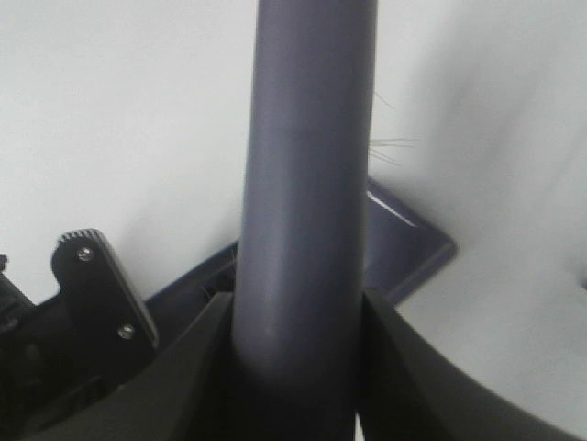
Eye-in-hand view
Q1. Range to the dustpan seen at 407,243?
[A] 0.281 metres
[B] 0.157 metres
[C] 0.906 metres
[D] 0.505 metres
A1. [A]

Q2. Is the spot at 160,389 more distant from the camera than 0.036 metres?
[A] Yes
[B] No
A2. [A]

Q3. Given 0.2 metres, is the spot at 386,243 nearer the camera than that?
[A] Yes
[B] No
A3. [B]

Q4. does the spot at 471,365 sit closer to the lens than the spot at 98,182 does
[A] Yes
[B] No
A4. [A]

Q5. What distance separates the spot at 352,47 from the camera?
[A] 0.046 metres
[B] 0.093 metres
A5. [B]

Q6. How far is the dustpan seen at 407,243 located from the spot at 92,126?
[A] 0.130 metres
[B] 0.271 metres
A6. [B]

